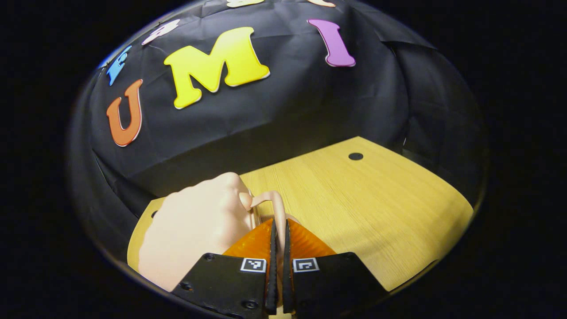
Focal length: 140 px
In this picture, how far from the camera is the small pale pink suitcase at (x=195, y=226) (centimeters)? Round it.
12 cm
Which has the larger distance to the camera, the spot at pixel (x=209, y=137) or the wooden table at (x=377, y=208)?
the spot at pixel (x=209, y=137)
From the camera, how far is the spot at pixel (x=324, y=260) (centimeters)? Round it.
6 cm
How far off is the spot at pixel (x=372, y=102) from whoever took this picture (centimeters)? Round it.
47 cm
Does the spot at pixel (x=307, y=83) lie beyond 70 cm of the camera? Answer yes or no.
no
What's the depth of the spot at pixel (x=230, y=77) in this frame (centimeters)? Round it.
32 cm
